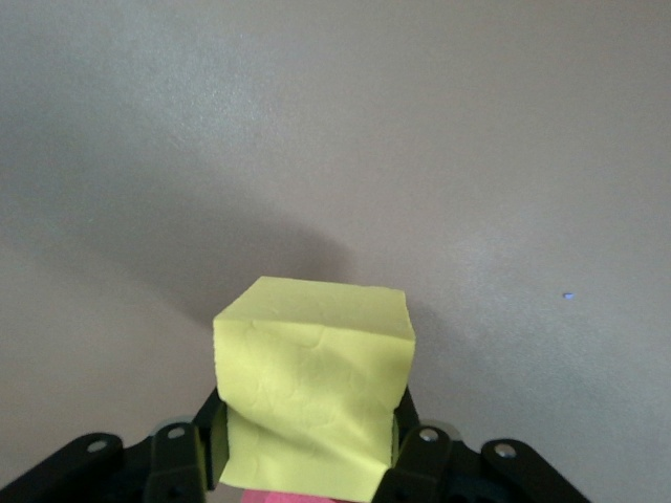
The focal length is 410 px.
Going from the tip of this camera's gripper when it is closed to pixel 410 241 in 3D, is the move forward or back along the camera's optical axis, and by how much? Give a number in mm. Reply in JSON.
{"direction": "forward", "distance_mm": 67}

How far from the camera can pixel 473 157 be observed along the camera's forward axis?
0.739 ft

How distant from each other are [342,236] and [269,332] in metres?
0.11

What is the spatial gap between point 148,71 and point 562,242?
251 millimetres

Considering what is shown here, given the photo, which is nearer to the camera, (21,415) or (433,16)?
(433,16)

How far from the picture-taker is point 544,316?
0.24m

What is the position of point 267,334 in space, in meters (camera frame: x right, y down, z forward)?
(-0.022, 0.025, 0.127)

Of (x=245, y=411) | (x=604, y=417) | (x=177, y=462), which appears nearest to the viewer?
(x=177, y=462)

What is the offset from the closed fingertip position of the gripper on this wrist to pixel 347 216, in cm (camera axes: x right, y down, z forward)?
(1.5, -8.5, 6.6)

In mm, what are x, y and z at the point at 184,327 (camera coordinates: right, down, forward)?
(-92, 42, 240)

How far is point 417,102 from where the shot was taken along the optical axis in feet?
0.73

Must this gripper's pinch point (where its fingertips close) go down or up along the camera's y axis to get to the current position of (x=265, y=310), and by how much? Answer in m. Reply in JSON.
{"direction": "up", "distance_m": 0.044}

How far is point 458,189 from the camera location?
0.747ft

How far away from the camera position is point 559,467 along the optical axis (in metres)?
0.25

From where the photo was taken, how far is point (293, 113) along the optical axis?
0.22 meters

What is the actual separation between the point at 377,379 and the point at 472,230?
5.22 inches

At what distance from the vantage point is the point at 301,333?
4.99 inches

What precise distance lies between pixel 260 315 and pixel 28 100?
204 millimetres

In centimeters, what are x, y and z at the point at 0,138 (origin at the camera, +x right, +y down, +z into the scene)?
(-19.0, -6.6, 22.7)

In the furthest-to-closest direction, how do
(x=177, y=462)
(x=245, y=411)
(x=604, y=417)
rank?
(x=604, y=417) > (x=245, y=411) > (x=177, y=462)

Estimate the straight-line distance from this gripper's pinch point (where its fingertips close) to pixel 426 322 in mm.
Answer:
98

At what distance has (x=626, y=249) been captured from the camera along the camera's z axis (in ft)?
0.76

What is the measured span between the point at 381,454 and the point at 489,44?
0.21 meters

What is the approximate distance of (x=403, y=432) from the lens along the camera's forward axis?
0.12 meters

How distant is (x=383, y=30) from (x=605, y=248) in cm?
17.5

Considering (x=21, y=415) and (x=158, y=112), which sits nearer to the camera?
(x=158, y=112)
